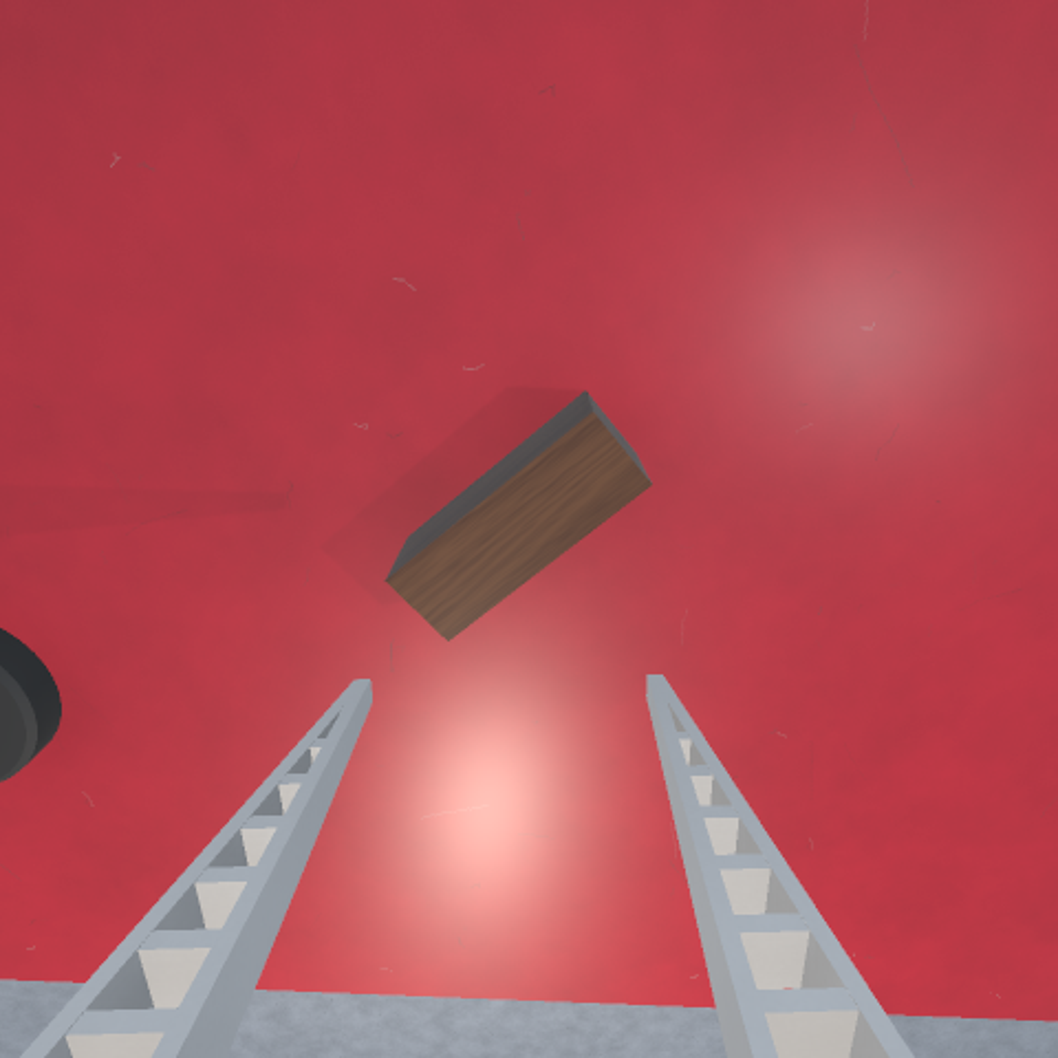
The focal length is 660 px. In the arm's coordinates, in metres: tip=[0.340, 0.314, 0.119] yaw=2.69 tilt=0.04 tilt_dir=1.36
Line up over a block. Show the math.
Block: at (519, 516)
Where the gripper would land: (524, 515)
Gap right in the image: about -0.002 m
Gap up in the image: about -0.001 m
Image right, in the arm's axes = (cos(yaw), sin(yaw)) = (cos(2.69), sin(2.69)) = (-0.900, 0.436)
Image up, in the arm's axes = (-sin(yaw), cos(yaw)) = (-0.436, -0.900)
Move = gap right * image right + gap up * image up = -0.002 * (-0.900, 0.436) + (-0.001) * (-0.436, -0.900) = (0.002, 0.000) m
Goal = tip + move = (0.340, 0.314) + (0.002, 0.000) = (0.342, 0.314) m
Length of the move = sqrt(0.002^2 + 0.000^2) = 0.002 m
Lined up before moving (within 0.02 m)? 0.002 < 0.02, so yes
